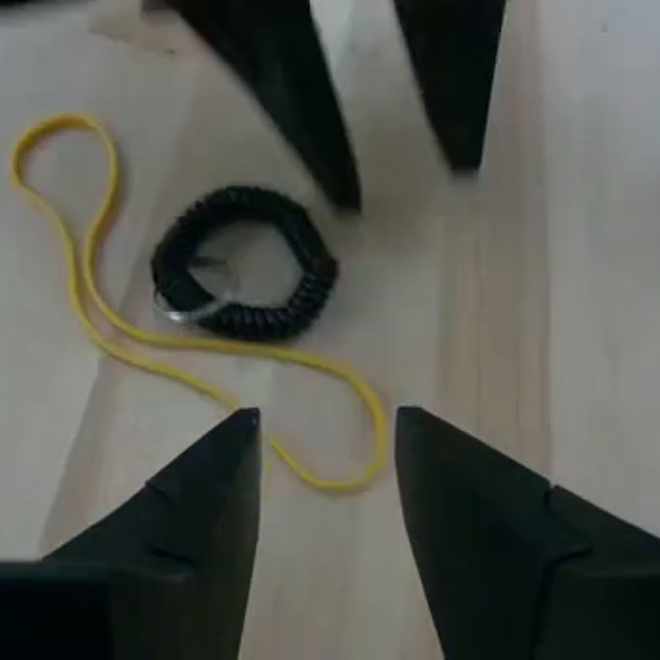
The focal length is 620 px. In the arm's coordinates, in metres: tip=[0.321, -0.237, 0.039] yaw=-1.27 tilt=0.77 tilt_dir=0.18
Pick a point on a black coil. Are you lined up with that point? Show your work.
Black coil: pixel (236, 203)
Spot straight below the gripper: (300, 472)
Offset right in the image ≈ -0.018 m
Offset up in the image ≈ 0.075 m
Image right, in the arm's axes = (cos(yaw), sin(yaw)) = (cos(-1.27), sin(-1.27)) = (0.296, -0.955)
Image up, in the arm's axes = (-sin(yaw), cos(yaw)) = (0.955, 0.296)
Move = offset right × image right + offset up × image up = -0.018 × (0.296, -0.955) + 0.075 × (0.955, 0.296) = (0.066, 0.039) m
New position = tip + move = (0.321, -0.237) + (0.066, 0.039) = (0.387, -0.198) m
Length of the move = √(0.066² + 0.039²) = 0.077 m
Lined up (within 0.02 m)? 0.077 ≥ 0.02, so no
